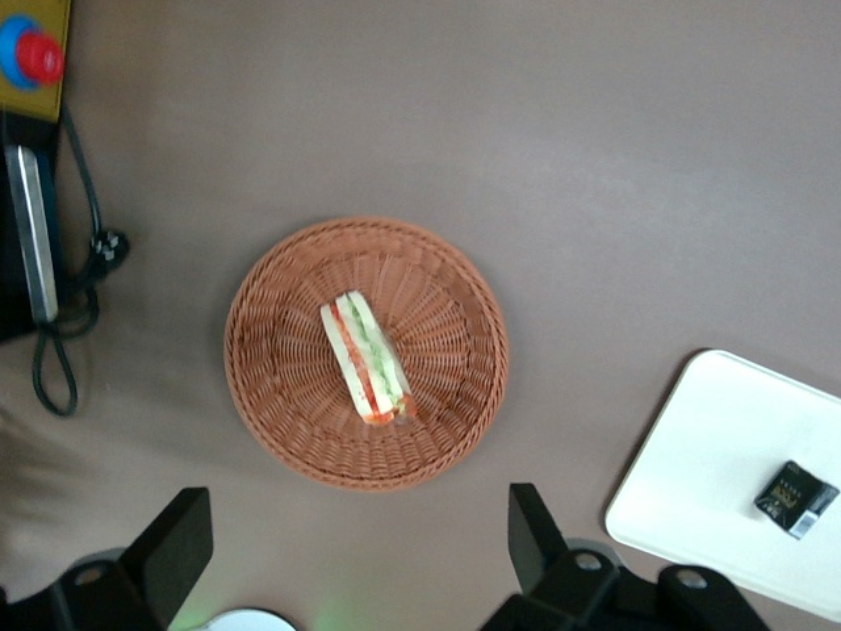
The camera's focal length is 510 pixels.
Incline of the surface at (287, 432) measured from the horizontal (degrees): 61°
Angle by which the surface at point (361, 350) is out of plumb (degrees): 38°
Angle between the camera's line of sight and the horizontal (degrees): 78°
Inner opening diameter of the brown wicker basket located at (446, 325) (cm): 27.2 centimeters
